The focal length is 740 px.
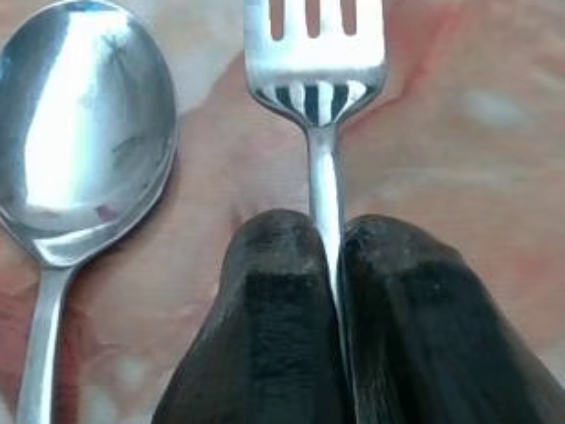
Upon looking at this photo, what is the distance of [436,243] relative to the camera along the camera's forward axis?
87mm

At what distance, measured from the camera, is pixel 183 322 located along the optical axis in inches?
4.86

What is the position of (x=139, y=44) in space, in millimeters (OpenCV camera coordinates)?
(-28, -32, 141)

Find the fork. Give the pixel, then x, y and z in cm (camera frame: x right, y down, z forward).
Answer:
[317,59], at (0.6, -2.9, 14.3)

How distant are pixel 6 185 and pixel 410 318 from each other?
0.301 ft

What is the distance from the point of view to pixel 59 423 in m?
0.113

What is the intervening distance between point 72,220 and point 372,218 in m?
0.057

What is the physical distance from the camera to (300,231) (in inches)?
4.00

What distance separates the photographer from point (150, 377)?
0.118 meters

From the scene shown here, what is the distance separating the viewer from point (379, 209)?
139mm

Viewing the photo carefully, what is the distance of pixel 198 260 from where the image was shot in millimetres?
130

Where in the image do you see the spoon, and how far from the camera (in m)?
(74, 132), 0.134 m

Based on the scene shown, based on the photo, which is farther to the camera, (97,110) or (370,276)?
(97,110)

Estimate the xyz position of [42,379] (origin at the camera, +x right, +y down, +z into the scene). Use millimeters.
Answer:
(-38, 27, 111)

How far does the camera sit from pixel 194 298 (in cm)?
12.6

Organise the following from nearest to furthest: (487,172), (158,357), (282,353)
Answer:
1. (282,353)
2. (158,357)
3. (487,172)

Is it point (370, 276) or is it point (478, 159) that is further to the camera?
point (478, 159)

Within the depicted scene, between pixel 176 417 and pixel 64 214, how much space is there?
2.85 inches
